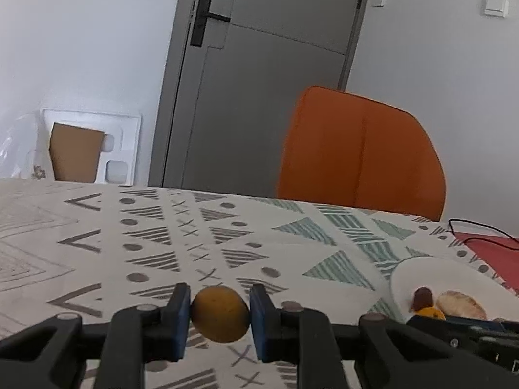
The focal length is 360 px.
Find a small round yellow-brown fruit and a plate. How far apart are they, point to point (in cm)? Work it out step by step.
Small round yellow-brown fruit: at (219, 311), depth ≈ 12.7 cm
Plate: at (436, 273), depth ≈ 34.8 cm
Offset in the image plane ≈ 24.0 cm
Depth offset = 34.8 - 12.7 = 22.1 cm
Straight-line distance = sqrt(offset in the image plane^2 + depth offset^2) = sqrt(24.0^2 + 22.1^2) = 32.6 cm
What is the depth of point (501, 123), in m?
0.84
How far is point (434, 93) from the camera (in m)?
1.12
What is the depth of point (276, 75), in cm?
161.4
